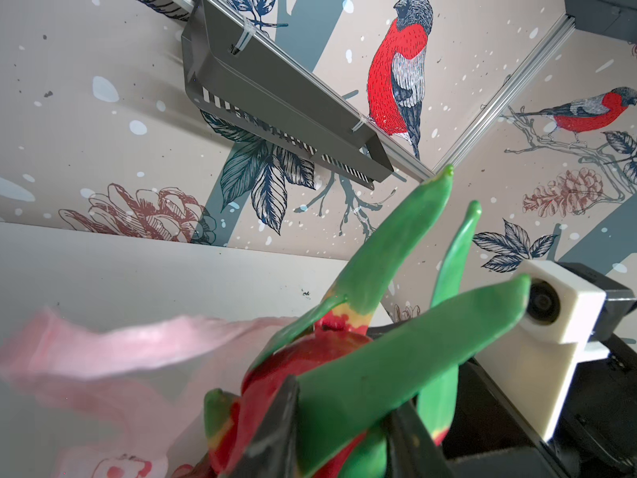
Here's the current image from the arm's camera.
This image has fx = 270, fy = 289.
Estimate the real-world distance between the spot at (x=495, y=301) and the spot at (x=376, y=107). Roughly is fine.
655 millimeters.
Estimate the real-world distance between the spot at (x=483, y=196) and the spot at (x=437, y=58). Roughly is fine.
402 millimeters.
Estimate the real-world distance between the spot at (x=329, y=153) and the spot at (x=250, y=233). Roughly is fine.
363 millimeters.
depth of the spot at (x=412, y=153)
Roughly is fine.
804 millimeters.
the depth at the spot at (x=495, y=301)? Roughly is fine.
77 millimeters.
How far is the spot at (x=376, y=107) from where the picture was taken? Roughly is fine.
642 millimeters.
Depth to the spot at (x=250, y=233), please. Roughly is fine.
734 millimeters.
